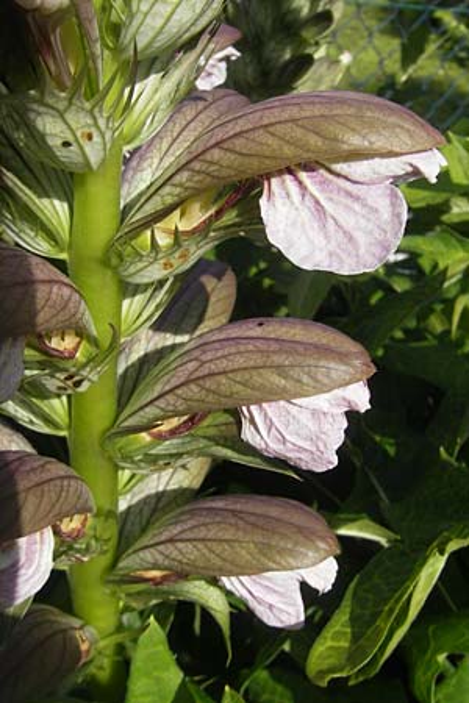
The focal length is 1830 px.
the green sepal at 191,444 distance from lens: 0.314 m
